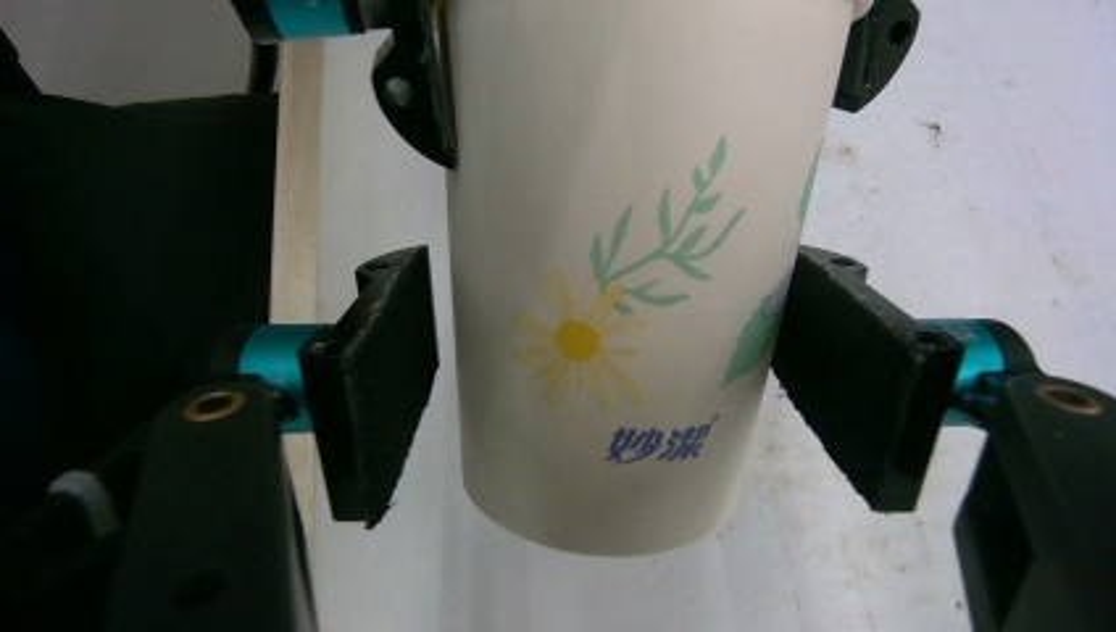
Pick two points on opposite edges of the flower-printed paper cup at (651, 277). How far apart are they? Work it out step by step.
Actual size ≈ 4.4 cm
Opposite edges: (454, 277), (788, 277)
Size in the image = 788 − 454 = 334 px
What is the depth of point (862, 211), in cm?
23.1
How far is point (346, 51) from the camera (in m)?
0.215
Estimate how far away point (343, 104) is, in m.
0.207
